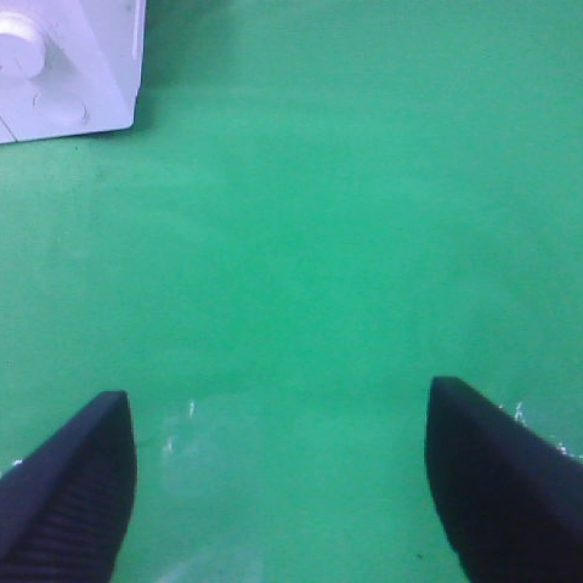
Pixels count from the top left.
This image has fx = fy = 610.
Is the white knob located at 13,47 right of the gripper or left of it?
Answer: I'm going with left.
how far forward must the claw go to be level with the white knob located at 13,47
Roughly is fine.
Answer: 29 centimeters forward.
